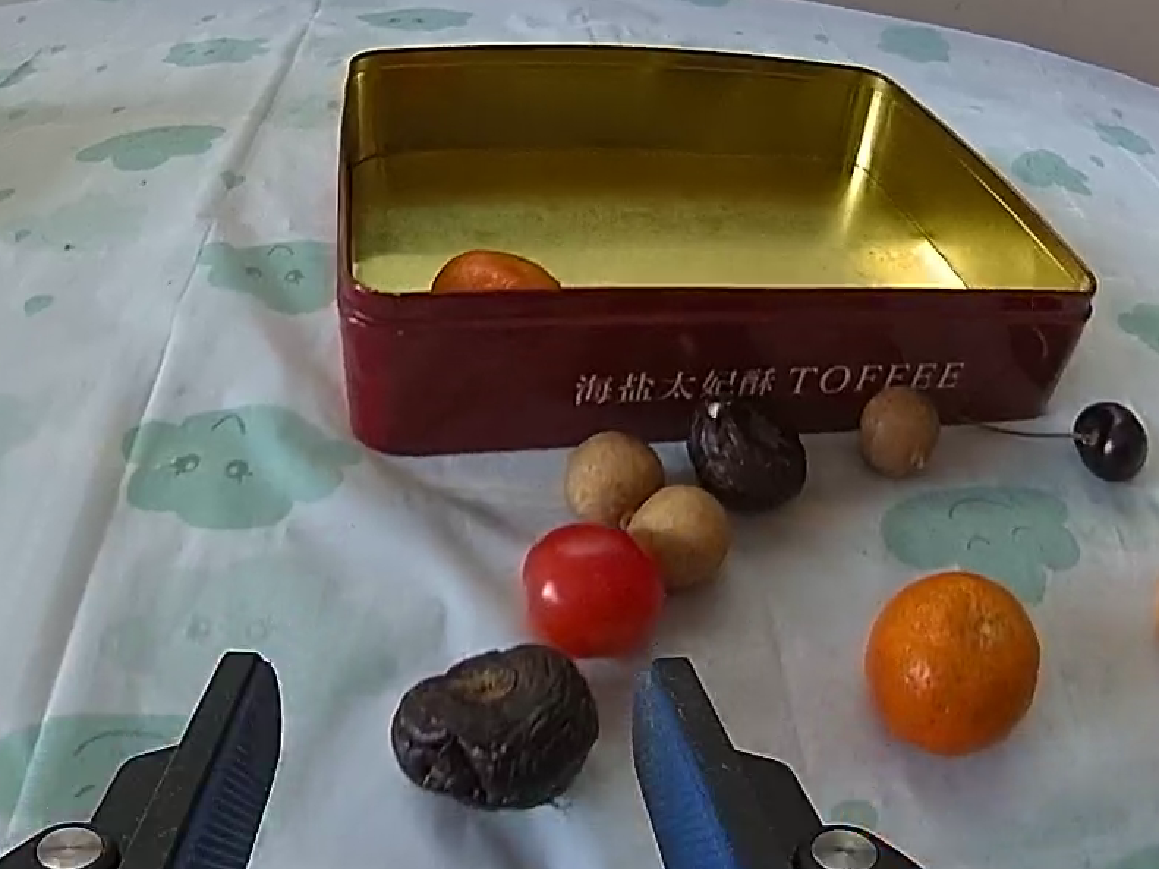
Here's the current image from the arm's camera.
1. Slicing the image top to bottom at a point between the dark cherry at (1109, 437) and the red tomato at (597, 597), would the dark cherry at (1109, 437) be in the left or right half?
right
2. If I push the dark cherry at (1109, 437) from its left side, will it move away from the centre or toward the centre of the photo?
away from the centre
